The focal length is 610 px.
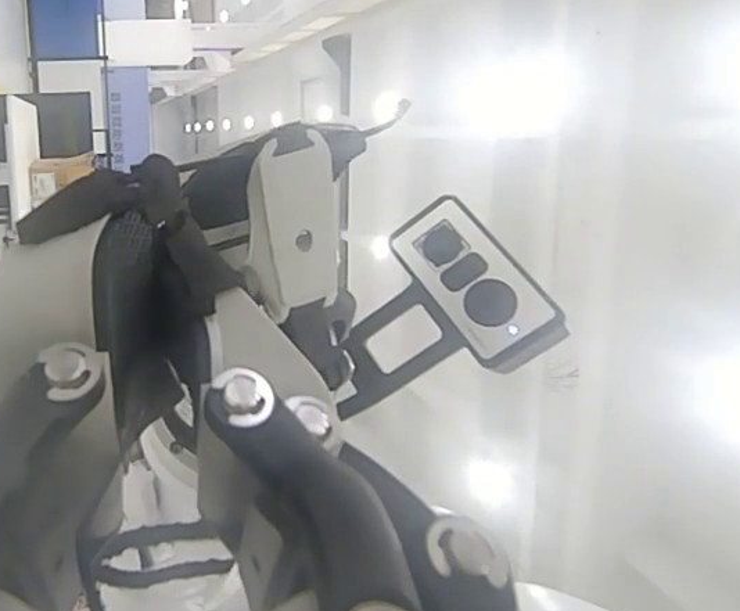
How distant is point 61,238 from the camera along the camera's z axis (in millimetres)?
110

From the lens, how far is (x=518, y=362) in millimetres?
262

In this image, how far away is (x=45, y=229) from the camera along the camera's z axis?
4.32 inches

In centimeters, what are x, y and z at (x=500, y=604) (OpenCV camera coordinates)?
(1.3, 3.3, 8.4)

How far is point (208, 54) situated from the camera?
6.469 metres

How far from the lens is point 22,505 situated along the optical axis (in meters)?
0.076

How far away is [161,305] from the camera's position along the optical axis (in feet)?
0.406

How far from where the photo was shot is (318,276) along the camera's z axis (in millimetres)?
173

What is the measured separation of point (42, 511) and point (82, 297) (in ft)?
0.131

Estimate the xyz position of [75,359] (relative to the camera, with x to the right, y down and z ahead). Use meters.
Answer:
(-0.046, 0.009, 0.090)

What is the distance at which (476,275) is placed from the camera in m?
0.265

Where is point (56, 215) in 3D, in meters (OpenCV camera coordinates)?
(-0.063, -0.018, 0.111)

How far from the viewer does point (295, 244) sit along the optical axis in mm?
163
